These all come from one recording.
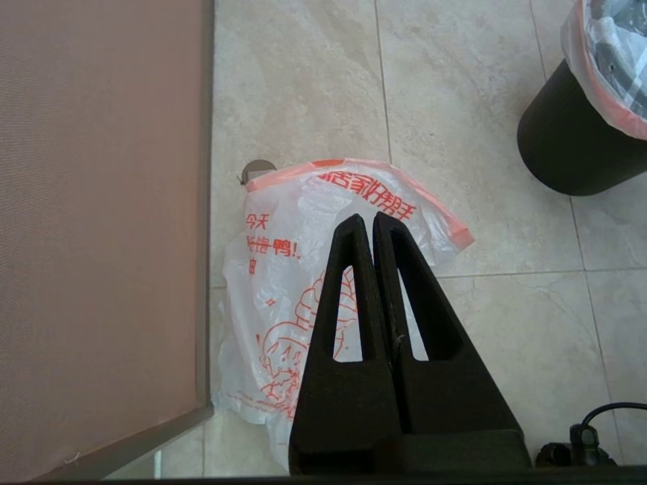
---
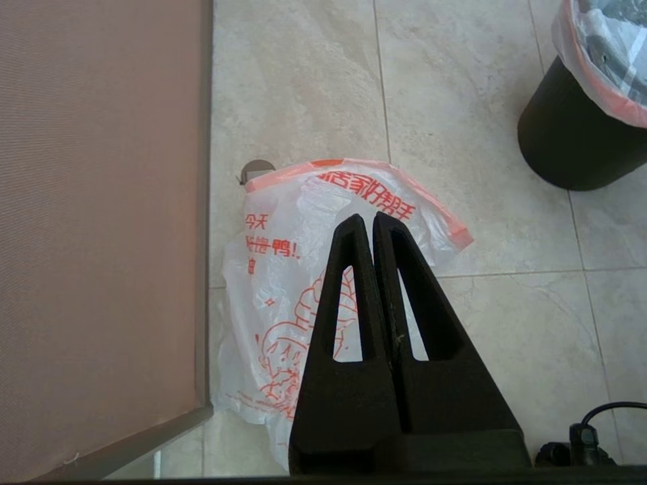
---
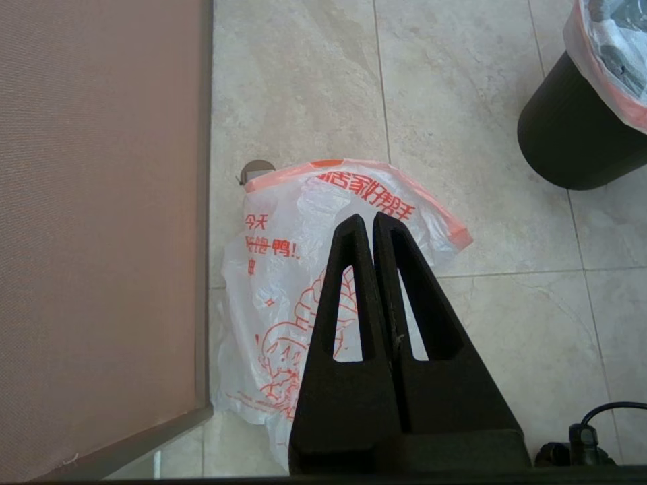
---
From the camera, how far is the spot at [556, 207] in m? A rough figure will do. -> 0.74
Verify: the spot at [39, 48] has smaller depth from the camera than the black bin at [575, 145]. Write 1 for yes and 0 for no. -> 1
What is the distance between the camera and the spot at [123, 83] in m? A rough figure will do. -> 0.44
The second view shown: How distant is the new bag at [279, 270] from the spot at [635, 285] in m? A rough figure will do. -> 0.60
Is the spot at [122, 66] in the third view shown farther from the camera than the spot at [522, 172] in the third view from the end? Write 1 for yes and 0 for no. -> 0
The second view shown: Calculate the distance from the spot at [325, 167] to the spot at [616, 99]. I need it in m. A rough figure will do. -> 0.34
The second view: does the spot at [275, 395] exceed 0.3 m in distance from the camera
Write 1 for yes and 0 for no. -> 1
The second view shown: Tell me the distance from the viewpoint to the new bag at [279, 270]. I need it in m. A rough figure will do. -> 0.48
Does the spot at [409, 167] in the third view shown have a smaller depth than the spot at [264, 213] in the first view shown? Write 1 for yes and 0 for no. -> 0
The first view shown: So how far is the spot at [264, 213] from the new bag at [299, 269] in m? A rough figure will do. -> 0.08
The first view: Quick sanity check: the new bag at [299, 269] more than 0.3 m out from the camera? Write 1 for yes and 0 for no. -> 1
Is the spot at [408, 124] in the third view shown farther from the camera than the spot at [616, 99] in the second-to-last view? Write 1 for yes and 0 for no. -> 1
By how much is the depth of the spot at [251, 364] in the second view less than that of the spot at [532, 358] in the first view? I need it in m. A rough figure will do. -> 0.19
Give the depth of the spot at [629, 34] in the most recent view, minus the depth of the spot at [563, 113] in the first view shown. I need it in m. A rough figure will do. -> -0.13
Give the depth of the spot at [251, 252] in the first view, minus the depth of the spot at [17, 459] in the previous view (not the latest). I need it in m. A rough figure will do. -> 0.23
